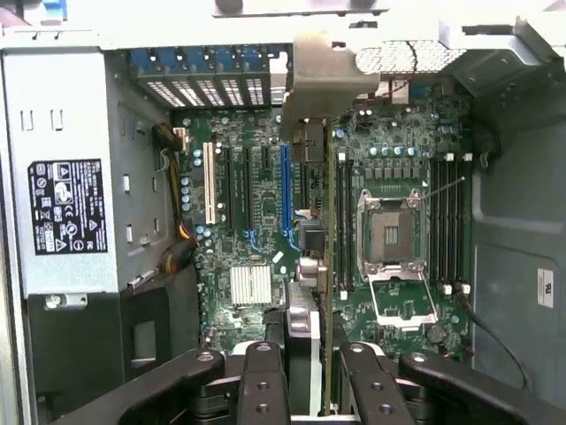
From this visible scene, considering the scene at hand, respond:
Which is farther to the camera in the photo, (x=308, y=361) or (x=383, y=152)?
(x=383, y=152)

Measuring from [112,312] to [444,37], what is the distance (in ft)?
0.98

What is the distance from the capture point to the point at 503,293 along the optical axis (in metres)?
0.34

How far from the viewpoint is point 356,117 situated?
1.240 feet

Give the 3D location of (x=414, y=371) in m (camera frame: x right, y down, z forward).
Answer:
(0.037, 0.043, 0.096)

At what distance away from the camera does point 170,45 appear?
0.745ft

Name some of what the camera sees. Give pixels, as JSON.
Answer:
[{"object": "gpu", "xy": [329, 266]}]

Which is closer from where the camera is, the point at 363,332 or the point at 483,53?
the point at 483,53

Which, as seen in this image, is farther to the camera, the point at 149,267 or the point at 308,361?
the point at 149,267

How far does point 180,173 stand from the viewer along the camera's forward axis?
14.94 inches

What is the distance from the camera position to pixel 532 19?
0.23 m

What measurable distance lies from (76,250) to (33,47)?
13.8 cm

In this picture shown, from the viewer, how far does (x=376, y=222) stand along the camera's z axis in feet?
1.26

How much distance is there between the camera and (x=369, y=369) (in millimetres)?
95

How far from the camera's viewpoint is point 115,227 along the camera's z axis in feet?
0.79

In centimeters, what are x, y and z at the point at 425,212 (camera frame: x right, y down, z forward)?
(16.0, -0.4, 38.7)

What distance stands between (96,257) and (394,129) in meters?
0.31

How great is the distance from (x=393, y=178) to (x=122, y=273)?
0.28 meters
